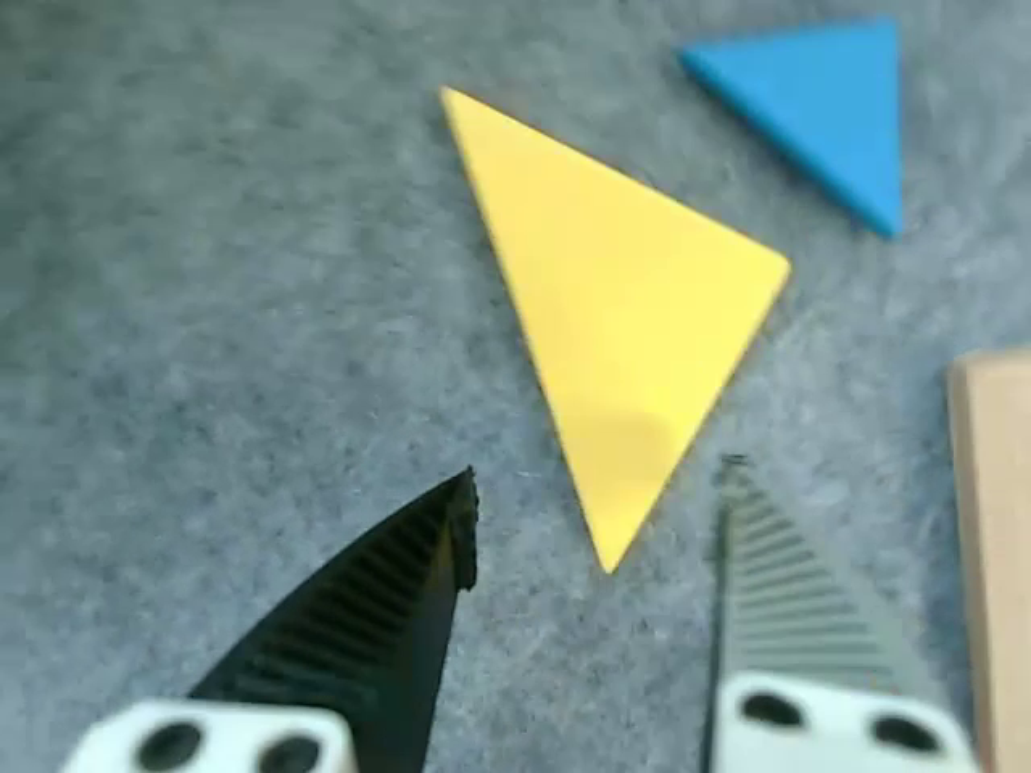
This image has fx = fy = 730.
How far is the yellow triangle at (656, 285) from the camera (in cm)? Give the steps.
Physical span ≈ 4.7 cm
Endpoints: (523, 331), (767, 247)
Span in the image = √((767 − 523)² + (331 − 247)²) = 258 px
Depth = focal length × physical span / span in the image = 730 × 4.7 / 258 = 13.3 cm
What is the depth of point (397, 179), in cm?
14.2
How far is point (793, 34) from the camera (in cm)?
11.9
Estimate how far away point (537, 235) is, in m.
0.136
